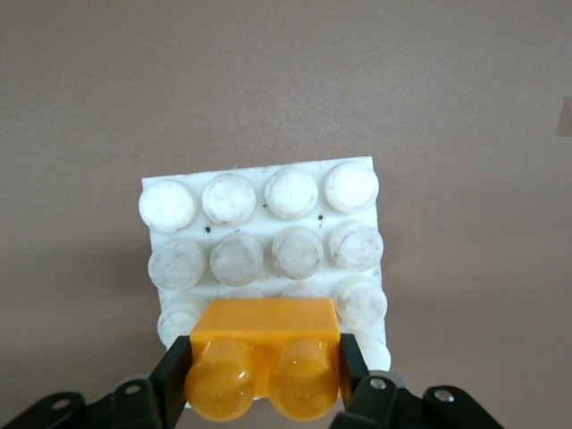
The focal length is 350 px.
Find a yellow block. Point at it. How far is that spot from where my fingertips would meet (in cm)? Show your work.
Where the fingertips would meet: at (267, 349), depth ~ 16.4 cm
Yellow block: at (271, 348), depth ~ 14.2 cm
Ahead = object depth - fingertip depth = 14.2 - 16.4 = -2.2 cm
Right of the fingertips ~ 0.3 cm
Down from the fingertips ~ -0.9 cm
Straight-line distance = sqrt(ahead**2 + right**2 + down**2) = sqrt((-2.2)**2 + 0.3**2 + (-0.9)**2) = 2.4 cm
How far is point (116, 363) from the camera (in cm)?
20.3
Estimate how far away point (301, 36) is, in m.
0.19
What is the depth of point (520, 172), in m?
0.20
